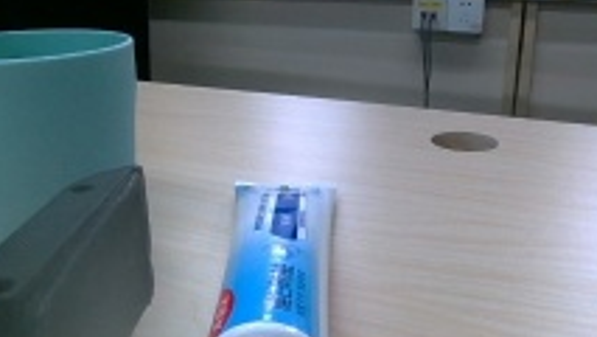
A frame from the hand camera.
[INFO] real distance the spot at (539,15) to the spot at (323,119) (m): 1.0
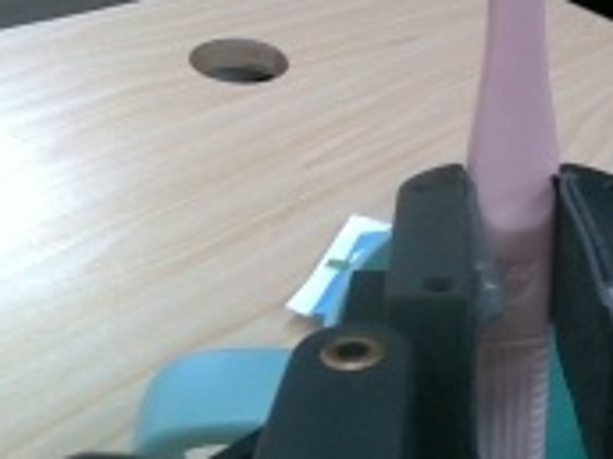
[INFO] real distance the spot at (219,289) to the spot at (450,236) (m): 0.2
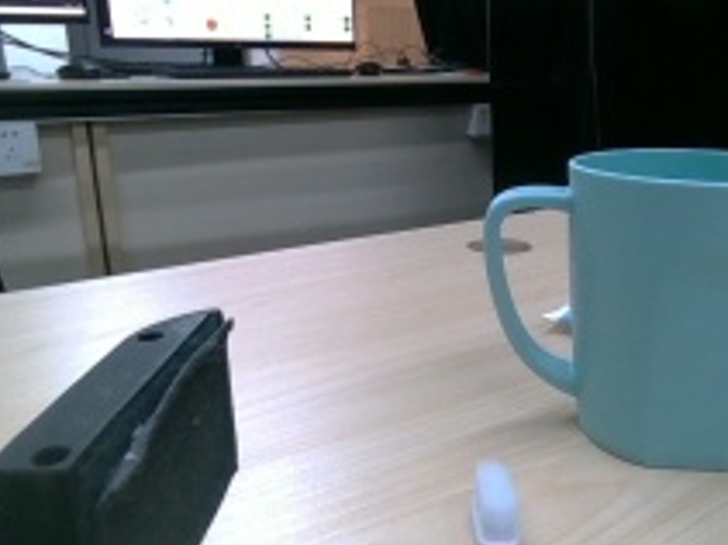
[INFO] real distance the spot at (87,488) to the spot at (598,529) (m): 0.2
